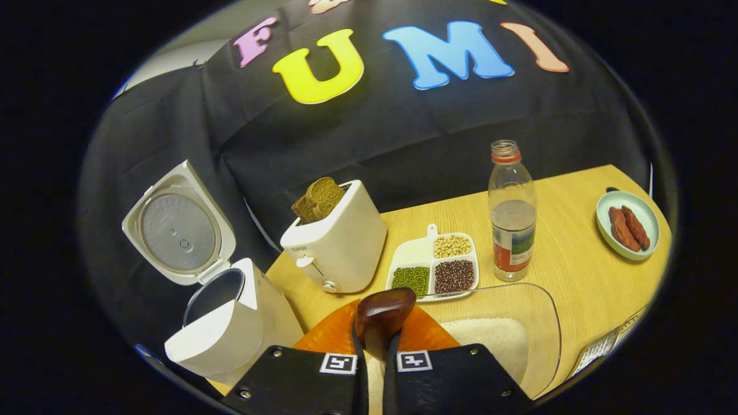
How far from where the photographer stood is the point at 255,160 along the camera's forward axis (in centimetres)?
70.8

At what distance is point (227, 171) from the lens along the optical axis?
2.403 ft

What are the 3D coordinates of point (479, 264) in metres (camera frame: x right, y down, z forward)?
(0.191, 0.110, 0.297)

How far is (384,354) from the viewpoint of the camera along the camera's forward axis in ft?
0.28

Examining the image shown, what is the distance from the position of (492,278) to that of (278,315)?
1.136ft

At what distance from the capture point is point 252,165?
2.359 ft

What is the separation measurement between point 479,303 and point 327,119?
677 millimetres

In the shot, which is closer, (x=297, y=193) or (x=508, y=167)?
(x=508, y=167)

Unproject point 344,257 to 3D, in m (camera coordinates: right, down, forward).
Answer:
(-0.042, 0.094, 0.322)

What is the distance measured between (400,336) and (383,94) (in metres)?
0.63

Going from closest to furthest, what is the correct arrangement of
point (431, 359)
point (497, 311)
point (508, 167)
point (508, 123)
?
point (431, 359) < point (508, 167) < point (497, 311) < point (508, 123)

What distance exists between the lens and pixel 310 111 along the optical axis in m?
0.59

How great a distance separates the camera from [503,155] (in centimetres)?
16.0

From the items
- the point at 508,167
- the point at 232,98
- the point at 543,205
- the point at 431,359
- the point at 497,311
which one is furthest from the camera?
the point at 232,98

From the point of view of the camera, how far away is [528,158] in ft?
1.50

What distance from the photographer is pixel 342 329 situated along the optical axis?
0.300 feet

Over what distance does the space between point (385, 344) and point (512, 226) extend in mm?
193

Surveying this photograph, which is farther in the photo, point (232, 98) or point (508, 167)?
point (232, 98)

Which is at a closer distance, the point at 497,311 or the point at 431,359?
the point at 431,359

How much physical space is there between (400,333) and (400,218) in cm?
47.4

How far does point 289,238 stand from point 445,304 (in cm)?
28.4

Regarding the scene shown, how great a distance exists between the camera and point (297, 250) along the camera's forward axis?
1.026 feet

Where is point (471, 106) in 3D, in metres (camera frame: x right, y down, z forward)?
(0.289, -0.334, 0.452)
